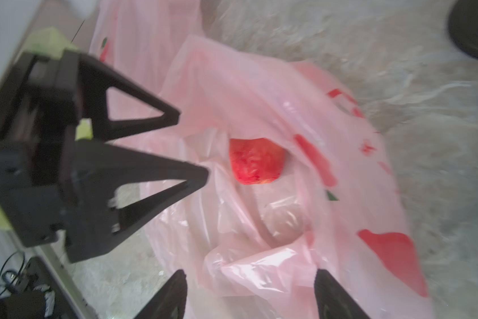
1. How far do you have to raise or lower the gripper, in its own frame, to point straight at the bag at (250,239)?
Down 12.3 cm.
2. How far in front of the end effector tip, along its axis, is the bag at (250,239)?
Approx. 13.9 cm.
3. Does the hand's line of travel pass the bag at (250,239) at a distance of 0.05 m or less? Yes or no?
No.
